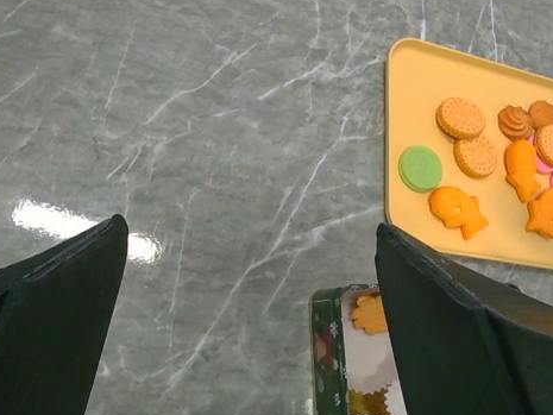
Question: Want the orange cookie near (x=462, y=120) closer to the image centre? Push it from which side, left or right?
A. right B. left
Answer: A

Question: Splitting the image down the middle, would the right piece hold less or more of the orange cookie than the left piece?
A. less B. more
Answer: B

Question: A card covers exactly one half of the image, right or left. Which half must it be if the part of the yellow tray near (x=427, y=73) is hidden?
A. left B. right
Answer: B

